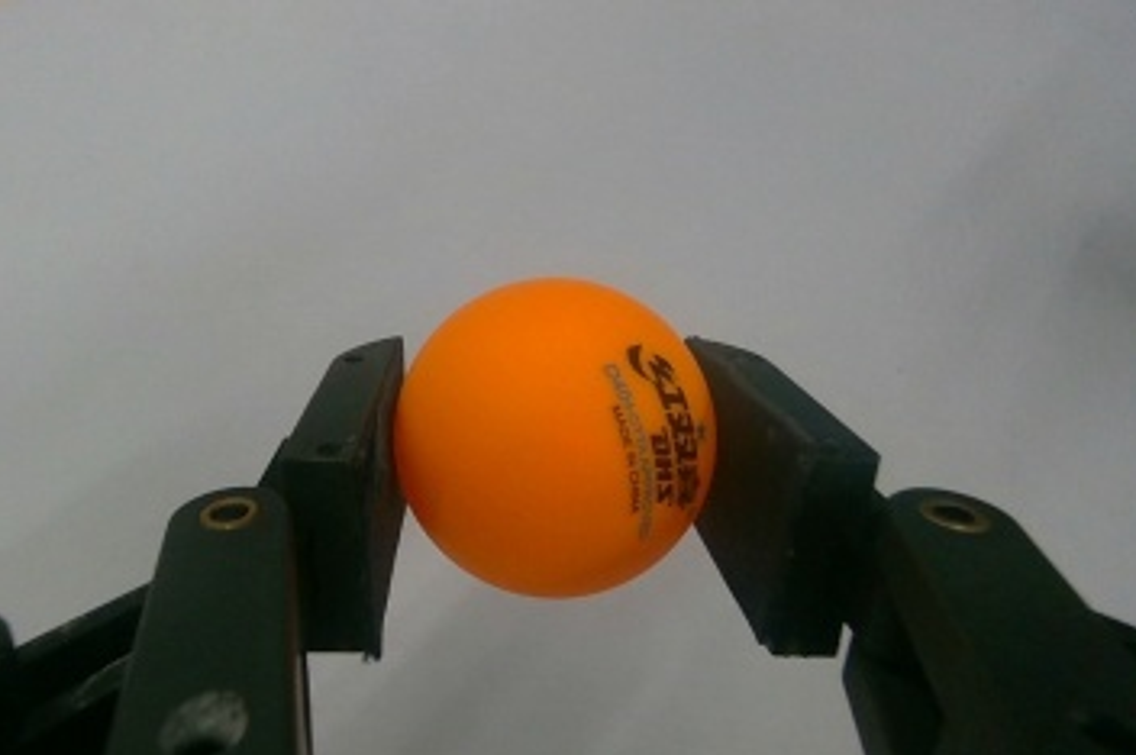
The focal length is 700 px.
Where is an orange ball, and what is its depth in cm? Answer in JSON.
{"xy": [553, 411], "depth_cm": 8.1}
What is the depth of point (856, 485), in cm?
7.3
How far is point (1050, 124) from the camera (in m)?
0.267
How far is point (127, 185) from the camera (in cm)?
21.1
